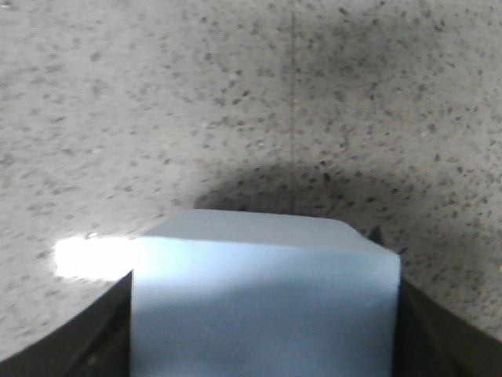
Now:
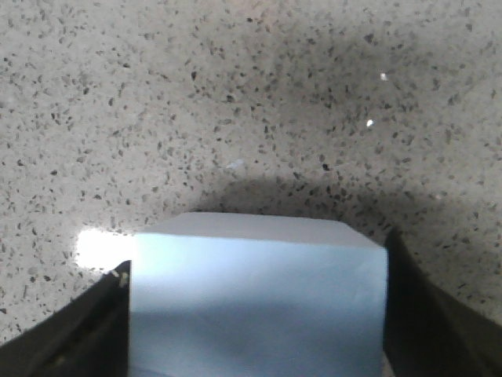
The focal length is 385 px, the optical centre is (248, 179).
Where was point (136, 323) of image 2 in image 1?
moved
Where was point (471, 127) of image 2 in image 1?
[119, 81]
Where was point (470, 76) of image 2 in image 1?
[112, 31]
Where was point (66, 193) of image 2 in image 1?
out of view
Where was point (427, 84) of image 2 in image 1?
[71, 43]
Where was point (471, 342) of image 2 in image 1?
on the gripper
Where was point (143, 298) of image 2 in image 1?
moved
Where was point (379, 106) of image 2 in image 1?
[29, 69]
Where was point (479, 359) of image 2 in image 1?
on the gripper
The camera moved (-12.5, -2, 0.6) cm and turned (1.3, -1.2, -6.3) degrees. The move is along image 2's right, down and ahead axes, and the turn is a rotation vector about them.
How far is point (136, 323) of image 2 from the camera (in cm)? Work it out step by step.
Match in image 1: it moved, so can't triangulate
Estimated depth ≈ 8.9 cm
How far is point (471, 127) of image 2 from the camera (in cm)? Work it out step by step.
Match in image 1: (119, 81)
Lens distortion: small
With the camera's turn undone = (119, 81) rotated by (-1.3, 1.2, 6.3) degrees = (139, 78)
Disparity in x = 139 - 471 = -332 px
Pixels from centre = 139 - 248 = -109 px
Depth = (focal length · move right - pixels from centre · move ahead) / disparity = (385 · (-12.5) - (-109) · 0.6) / (-332) = (-4812.5 - (-65.4)) / (-332) = -4747.1 / (-332) = 14.3 cm
